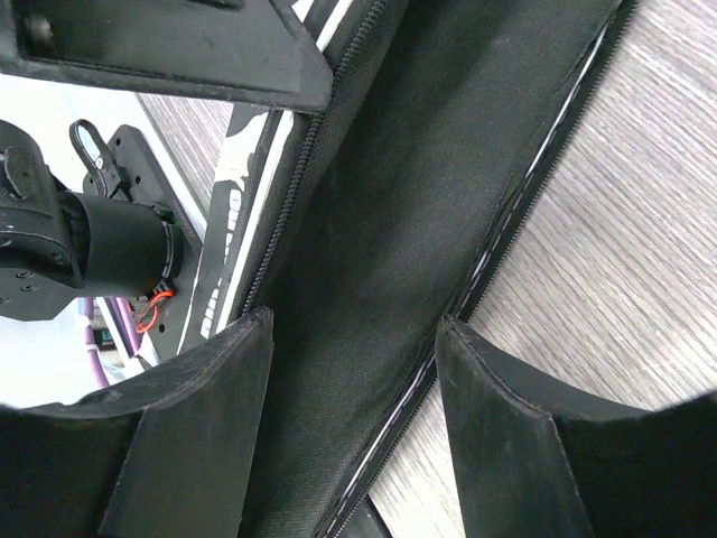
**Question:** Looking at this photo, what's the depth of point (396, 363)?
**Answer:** around 20.4 cm

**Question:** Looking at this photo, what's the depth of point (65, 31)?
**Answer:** around 9.1 cm

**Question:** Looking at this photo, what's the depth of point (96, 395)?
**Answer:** around 7.7 cm

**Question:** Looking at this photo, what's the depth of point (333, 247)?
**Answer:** around 20.0 cm

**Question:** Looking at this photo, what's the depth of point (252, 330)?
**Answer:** around 12.3 cm

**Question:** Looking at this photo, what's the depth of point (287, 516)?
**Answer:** around 21.6 cm

